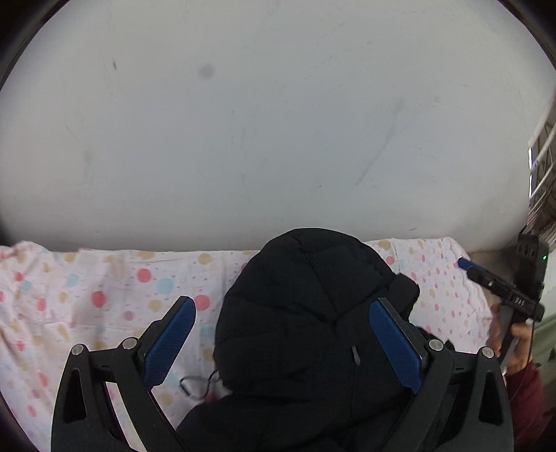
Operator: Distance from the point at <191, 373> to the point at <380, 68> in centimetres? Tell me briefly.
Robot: It comes to 49.7 cm.
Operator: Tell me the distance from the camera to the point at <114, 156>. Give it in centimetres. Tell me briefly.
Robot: Its depth is about 22.7 cm.
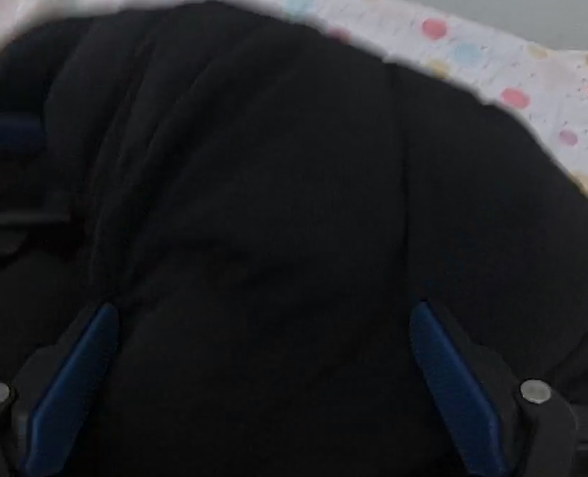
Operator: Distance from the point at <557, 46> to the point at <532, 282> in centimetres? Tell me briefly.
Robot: It comes to 41.6 cm.
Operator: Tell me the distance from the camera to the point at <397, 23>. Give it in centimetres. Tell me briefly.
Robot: Its depth is about 36.0 cm.
